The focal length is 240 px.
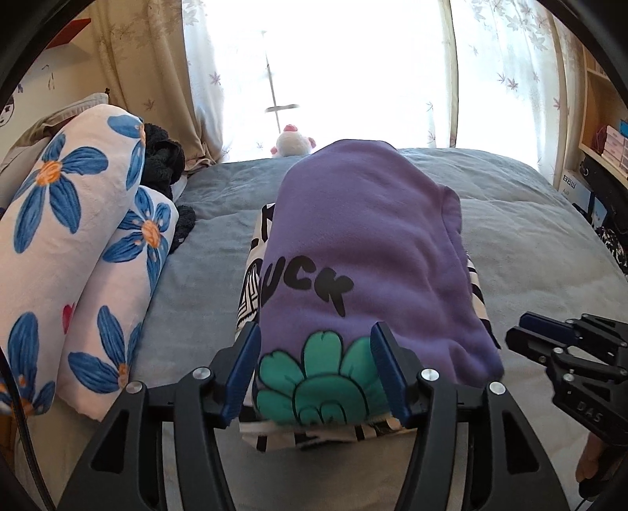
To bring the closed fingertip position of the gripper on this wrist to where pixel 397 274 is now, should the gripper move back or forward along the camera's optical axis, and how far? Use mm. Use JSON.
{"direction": "forward", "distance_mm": 31}

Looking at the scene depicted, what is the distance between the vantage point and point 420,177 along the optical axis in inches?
9.33

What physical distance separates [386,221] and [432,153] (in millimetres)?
882

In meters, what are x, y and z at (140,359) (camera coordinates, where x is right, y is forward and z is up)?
(-0.335, 0.358, -0.179)

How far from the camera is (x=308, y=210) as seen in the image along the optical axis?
181 millimetres

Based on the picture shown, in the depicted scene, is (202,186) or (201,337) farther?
(202,186)

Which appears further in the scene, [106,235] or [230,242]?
[230,242]

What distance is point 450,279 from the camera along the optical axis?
18.4cm

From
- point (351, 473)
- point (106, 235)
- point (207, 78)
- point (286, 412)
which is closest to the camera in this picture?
point (286, 412)

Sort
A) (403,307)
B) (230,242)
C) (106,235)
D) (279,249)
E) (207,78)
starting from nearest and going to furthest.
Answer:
1. (403,307)
2. (279,249)
3. (106,235)
4. (230,242)
5. (207,78)

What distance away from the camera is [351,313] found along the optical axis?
0.140m

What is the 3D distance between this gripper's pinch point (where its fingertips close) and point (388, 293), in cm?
5.6

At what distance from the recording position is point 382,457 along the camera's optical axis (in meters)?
0.222

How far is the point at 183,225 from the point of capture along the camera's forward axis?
65.5 cm

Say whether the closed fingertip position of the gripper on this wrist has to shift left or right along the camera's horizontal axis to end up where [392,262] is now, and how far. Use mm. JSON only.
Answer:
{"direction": "right", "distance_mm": 56}

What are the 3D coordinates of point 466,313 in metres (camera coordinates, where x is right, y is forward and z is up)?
(0.125, 0.166, -0.037)

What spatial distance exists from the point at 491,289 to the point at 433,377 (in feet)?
1.365

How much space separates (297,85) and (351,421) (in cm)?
109.7

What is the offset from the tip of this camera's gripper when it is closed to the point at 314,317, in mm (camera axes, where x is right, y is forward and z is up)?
(2, 8, 6)

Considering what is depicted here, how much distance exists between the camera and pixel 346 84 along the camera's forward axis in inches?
30.42

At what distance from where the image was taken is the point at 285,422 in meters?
0.127

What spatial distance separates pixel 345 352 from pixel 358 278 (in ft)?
0.159

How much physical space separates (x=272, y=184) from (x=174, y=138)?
56.9cm

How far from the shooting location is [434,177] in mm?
665

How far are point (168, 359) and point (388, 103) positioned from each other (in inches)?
43.53

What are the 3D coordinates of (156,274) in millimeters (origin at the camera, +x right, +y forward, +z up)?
(-382, 503, -16)
